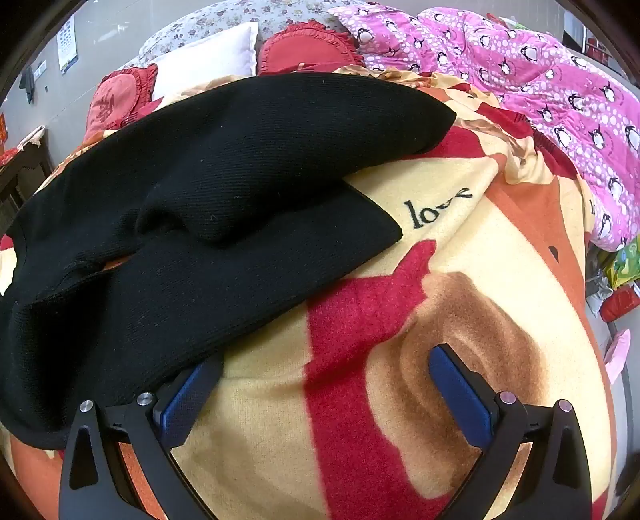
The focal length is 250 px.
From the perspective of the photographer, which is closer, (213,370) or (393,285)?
(213,370)

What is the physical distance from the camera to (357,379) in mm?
103

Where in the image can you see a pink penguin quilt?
[540,92]

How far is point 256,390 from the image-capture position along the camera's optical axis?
9.9 centimetres

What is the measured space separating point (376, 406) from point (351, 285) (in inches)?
2.52

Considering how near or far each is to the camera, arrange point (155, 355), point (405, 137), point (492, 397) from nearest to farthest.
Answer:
point (492, 397)
point (155, 355)
point (405, 137)

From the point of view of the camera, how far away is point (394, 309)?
0.117 metres

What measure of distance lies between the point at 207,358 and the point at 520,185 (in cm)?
37.5

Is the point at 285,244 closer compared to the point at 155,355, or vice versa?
the point at 155,355

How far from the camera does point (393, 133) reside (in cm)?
13.6

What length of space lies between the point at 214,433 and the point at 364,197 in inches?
6.29

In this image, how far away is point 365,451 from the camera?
8.5 centimetres

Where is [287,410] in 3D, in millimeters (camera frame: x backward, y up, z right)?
(-95, -59, -16)

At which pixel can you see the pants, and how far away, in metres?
[200,224], 0.118 metres

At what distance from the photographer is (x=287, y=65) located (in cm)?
46.9

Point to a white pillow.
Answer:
[208,64]

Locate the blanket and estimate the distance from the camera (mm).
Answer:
(460, 248), 138 mm

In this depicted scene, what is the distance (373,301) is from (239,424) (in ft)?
0.288

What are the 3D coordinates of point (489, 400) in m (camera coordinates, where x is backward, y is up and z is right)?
(-0.063, -0.044, 0.057)

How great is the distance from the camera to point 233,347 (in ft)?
0.371

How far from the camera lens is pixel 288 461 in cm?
8.2
